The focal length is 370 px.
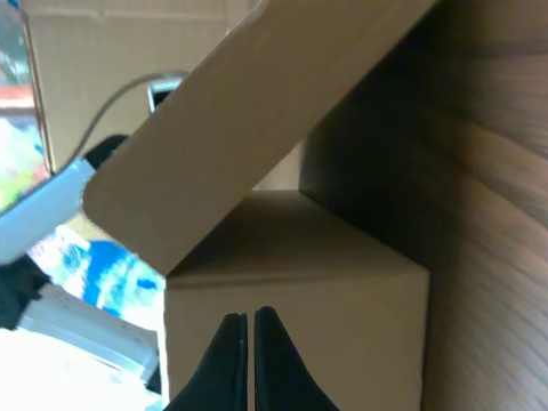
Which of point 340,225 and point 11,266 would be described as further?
point 11,266

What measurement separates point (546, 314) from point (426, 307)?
0.158 ft

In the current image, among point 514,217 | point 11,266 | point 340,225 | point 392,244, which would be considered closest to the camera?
point 514,217

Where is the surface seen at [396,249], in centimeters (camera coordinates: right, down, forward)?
(5.3, 1.9, 16.4)

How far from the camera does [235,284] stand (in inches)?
4.91

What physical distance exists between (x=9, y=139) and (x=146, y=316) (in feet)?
2.18

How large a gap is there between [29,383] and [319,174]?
1386 millimetres

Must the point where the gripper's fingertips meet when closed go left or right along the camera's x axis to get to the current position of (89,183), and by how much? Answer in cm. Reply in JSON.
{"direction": "left", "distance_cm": 4.7}

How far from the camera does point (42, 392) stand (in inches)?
46.95

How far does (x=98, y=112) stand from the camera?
0.90 m

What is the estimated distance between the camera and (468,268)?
0.398 ft

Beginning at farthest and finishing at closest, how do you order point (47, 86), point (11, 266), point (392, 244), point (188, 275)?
1. point (47, 86)
2. point (11, 266)
3. point (392, 244)
4. point (188, 275)

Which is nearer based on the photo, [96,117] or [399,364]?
[399,364]

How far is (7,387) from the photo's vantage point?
116.9 cm

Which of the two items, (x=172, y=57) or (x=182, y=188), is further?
(x=172, y=57)

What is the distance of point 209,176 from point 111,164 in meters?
0.03

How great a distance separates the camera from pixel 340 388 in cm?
14.1

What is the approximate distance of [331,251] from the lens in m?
0.15

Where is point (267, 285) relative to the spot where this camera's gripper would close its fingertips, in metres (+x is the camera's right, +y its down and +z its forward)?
(0.004, -0.007, 0.032)

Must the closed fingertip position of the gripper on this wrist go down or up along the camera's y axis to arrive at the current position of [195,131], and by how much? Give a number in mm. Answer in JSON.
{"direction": "up", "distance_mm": 56}

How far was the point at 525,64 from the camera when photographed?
9.7 cm

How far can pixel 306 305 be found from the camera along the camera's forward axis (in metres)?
0.13

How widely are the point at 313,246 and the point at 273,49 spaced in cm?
8.6

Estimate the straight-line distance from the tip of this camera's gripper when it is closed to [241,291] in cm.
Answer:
3.1

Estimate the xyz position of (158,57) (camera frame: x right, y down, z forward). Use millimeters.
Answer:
(-284, -362, 886)

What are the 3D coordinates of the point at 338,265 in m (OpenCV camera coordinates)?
(0.024, 0.022, 0.139)

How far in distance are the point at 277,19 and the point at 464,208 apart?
8.1cm
